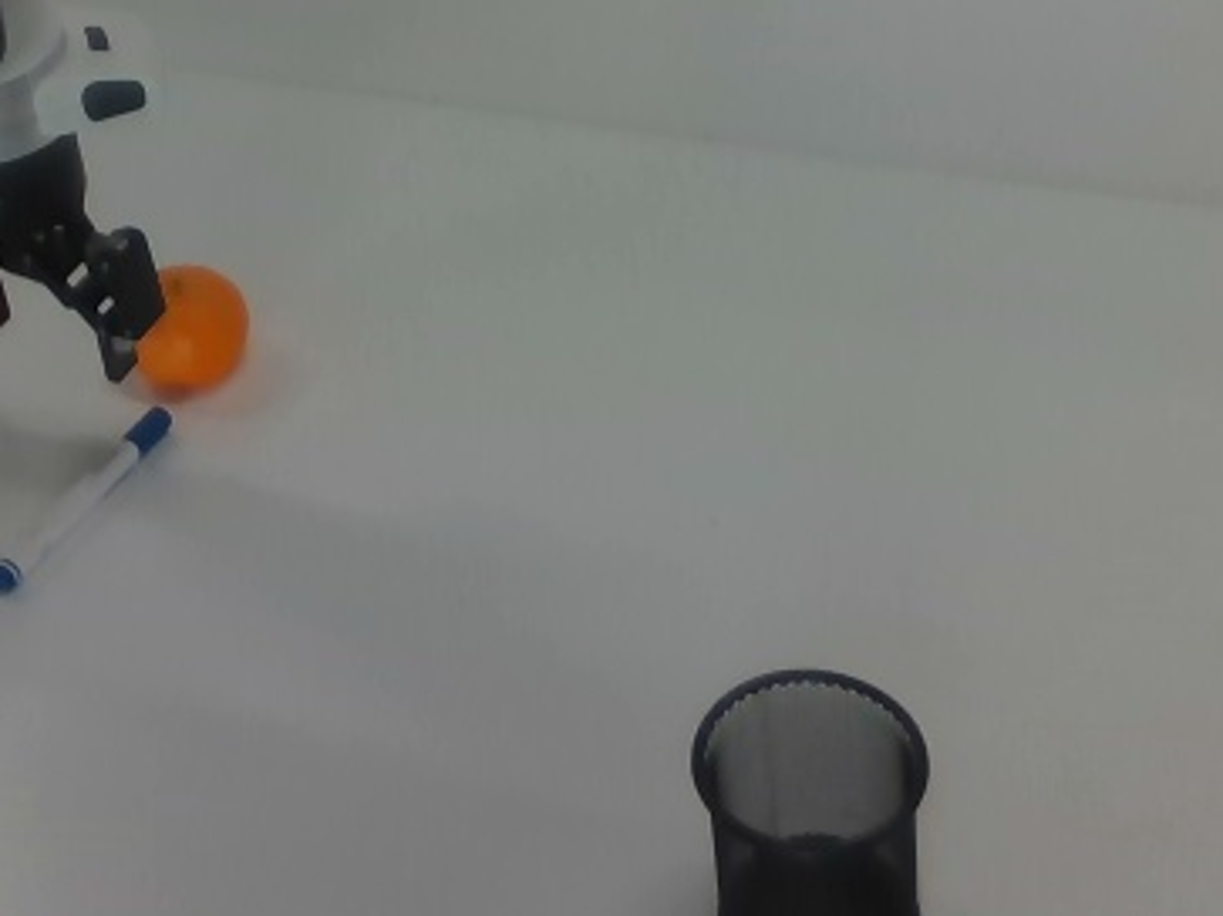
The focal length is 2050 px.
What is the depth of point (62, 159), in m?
1.049
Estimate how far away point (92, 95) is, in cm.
101.8
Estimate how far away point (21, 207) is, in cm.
104.3
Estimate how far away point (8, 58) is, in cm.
98.3
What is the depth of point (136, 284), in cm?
107.9
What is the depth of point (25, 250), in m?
1.079
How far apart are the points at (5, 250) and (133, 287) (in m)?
0.078
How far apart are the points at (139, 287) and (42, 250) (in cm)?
5.5
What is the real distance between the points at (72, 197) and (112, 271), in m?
0.044
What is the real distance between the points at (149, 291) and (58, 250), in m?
0.053
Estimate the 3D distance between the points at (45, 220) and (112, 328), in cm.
7.9
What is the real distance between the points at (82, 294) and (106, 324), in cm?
2.1
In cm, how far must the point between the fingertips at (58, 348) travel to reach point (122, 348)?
6.1
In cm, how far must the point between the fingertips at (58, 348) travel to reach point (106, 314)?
6.9
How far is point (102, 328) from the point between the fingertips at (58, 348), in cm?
6.9
